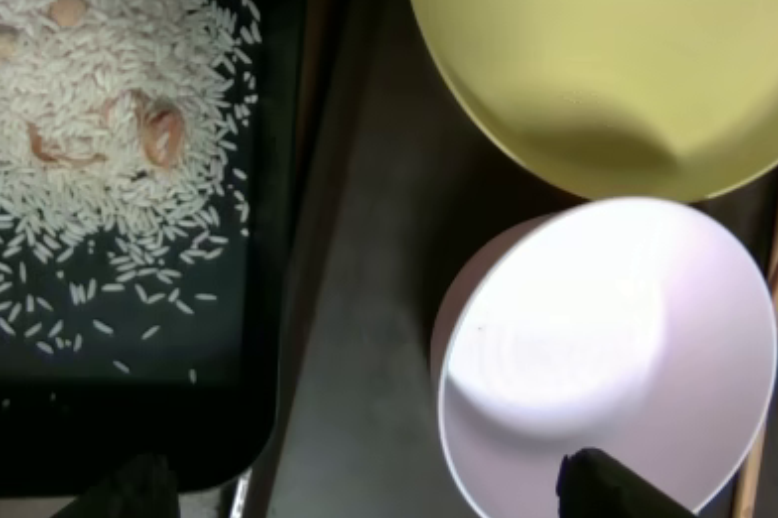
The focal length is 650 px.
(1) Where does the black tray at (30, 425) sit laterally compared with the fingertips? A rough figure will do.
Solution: left 11 cm
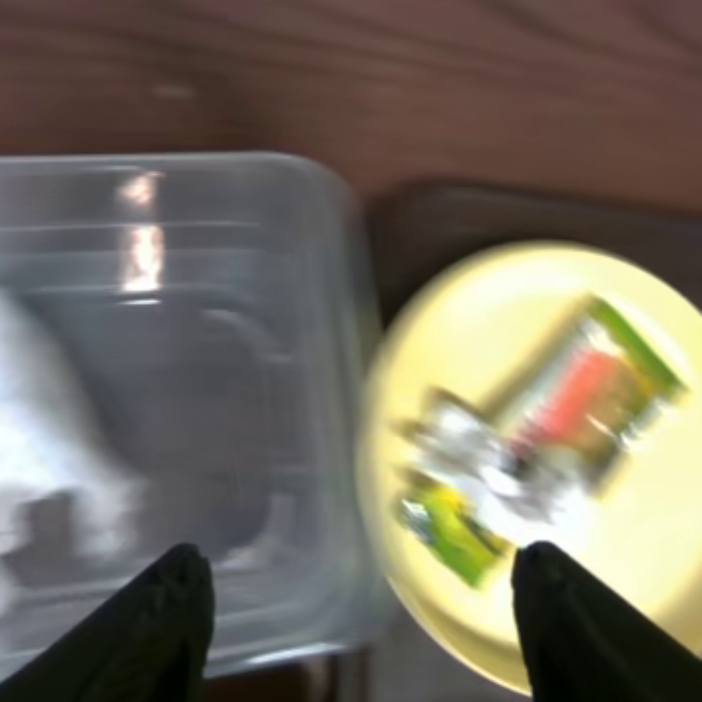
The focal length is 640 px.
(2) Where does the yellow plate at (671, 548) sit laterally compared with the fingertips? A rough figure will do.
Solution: right 14 cm
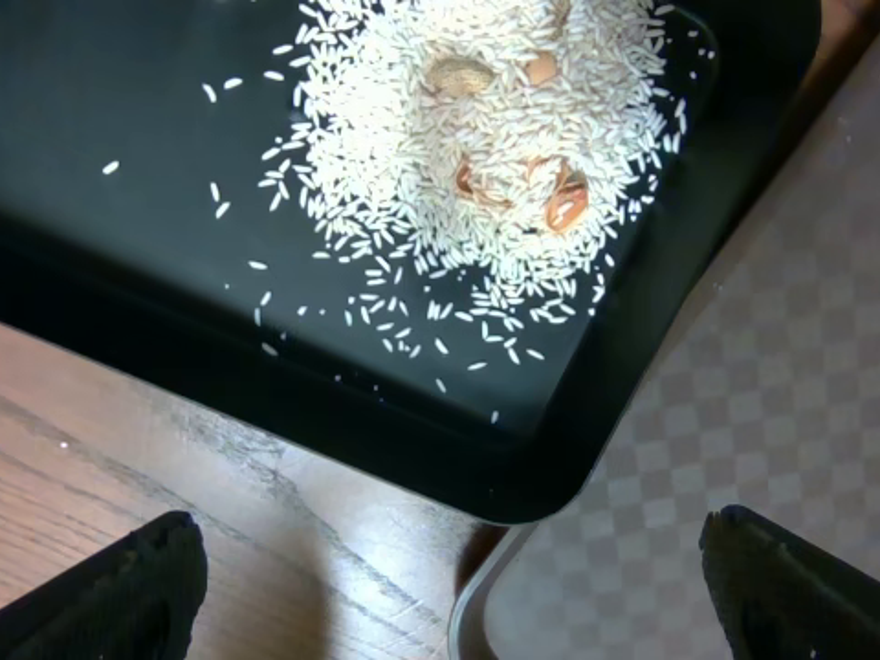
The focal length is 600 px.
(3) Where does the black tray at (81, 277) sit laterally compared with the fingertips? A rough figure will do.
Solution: left 13 cm
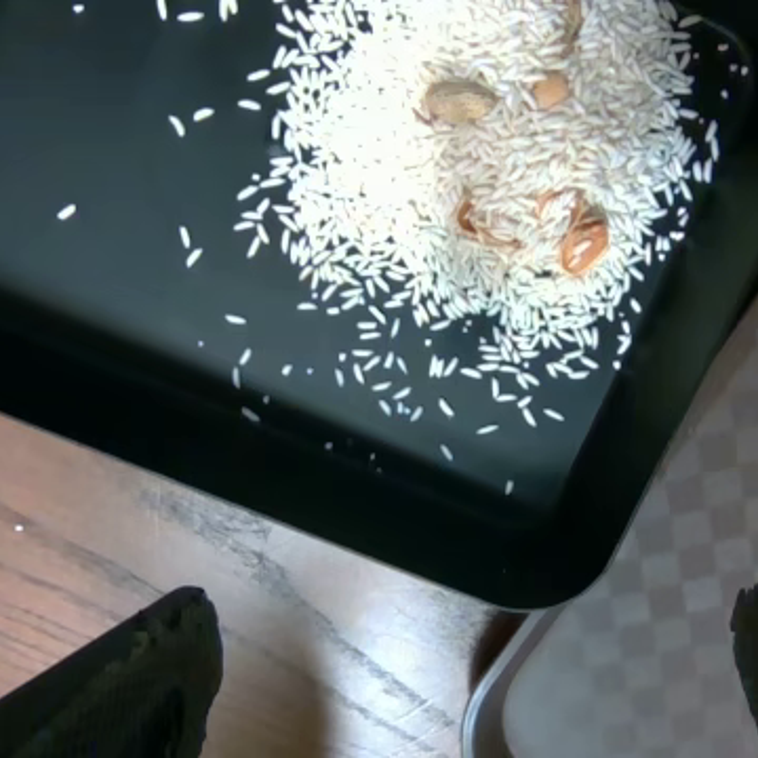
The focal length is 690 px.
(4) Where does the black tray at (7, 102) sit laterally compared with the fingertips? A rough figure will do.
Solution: left 14 cm
